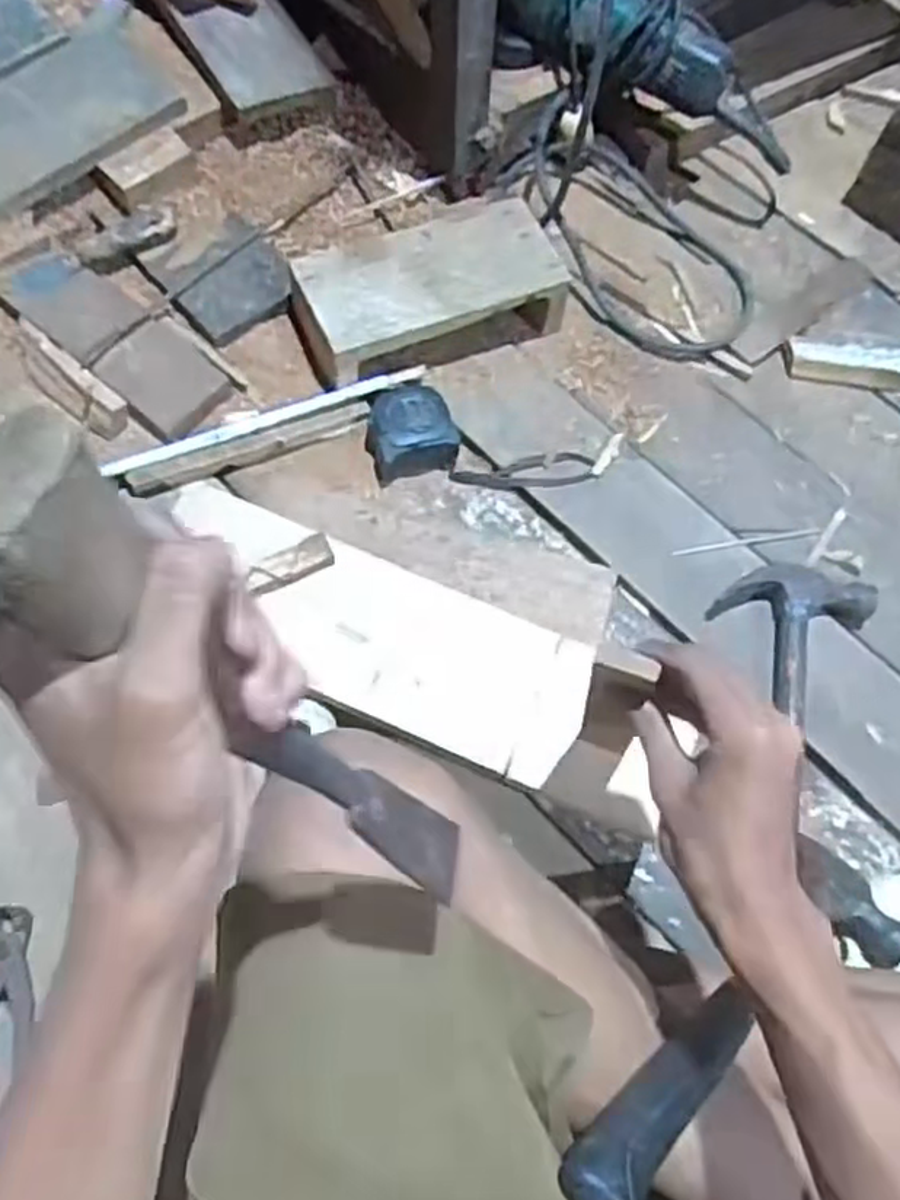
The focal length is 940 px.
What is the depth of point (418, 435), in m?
0.77
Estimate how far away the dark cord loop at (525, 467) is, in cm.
79.7
